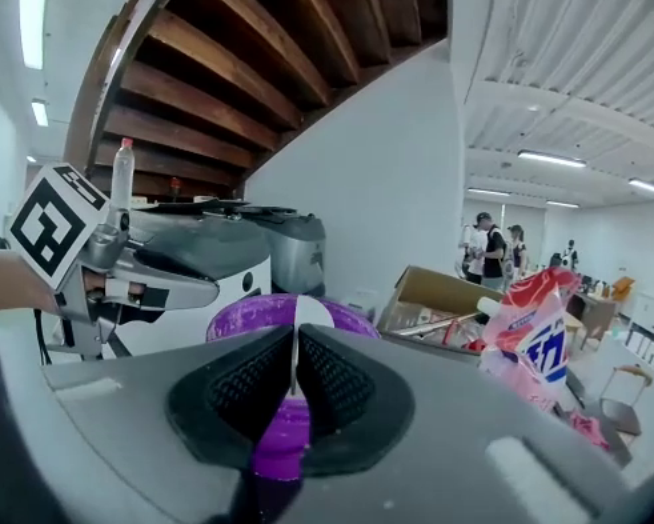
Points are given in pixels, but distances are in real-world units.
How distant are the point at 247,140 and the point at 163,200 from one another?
0.800 metres

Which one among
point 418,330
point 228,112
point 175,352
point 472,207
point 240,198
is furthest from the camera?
point 472,207

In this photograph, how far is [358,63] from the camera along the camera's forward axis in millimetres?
989

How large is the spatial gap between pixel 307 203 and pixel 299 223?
49.4 cm

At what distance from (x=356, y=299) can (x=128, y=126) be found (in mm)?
1563

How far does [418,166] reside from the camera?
1.166 metres

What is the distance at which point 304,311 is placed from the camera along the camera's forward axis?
0.133 meters

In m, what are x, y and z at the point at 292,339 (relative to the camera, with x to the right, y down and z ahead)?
(-0.019, 0.044, 0.111)

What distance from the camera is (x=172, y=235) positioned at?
336mm

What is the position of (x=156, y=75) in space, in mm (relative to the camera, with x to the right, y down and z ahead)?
(-773, -832, 473)

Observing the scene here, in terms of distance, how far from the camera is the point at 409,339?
18.85 inches

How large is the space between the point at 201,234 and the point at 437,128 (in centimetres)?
145.6

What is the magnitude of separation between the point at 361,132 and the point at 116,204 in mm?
1400

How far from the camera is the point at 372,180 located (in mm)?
1270

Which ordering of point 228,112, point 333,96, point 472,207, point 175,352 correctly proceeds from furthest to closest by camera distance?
point 472,207
point 333,96
point 228,112
point 175,352

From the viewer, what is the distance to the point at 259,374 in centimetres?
7.9

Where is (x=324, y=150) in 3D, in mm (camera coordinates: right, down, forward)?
(-4, -802, 1309)

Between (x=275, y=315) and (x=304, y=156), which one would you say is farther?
(x=304, y=156)

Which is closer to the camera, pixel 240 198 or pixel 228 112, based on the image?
pixel 228 112

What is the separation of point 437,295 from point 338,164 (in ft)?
3.354

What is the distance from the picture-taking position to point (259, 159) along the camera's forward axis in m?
1.480

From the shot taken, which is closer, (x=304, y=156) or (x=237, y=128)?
(x=237, y=128)

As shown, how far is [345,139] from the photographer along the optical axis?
1.244m
